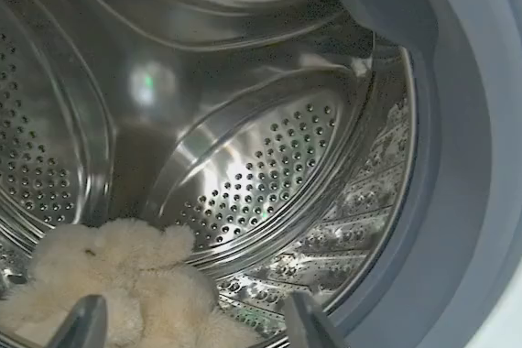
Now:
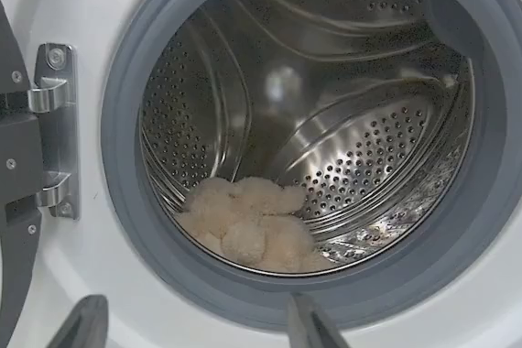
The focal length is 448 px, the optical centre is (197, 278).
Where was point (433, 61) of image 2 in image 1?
[341, 44]
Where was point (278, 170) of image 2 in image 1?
[164, 193]
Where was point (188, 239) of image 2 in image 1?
[7, 347]
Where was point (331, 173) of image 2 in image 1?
[229, 191]
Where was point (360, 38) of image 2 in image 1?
[245, 17]
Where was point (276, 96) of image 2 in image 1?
[146, 100]
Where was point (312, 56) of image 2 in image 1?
[185, 45]
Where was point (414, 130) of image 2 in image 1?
[323, 131]
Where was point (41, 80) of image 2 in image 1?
out of view
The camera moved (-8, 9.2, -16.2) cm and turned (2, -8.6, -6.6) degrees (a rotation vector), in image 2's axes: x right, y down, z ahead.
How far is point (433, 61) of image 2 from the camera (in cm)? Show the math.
In image 1: (341, 44)
Lens distortion: too large to triangulate
Depth ≈ 63.4 cm
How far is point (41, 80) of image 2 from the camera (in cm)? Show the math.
In image 1: out of view, so can't triangulate
Depth ≈ 34.2 cm
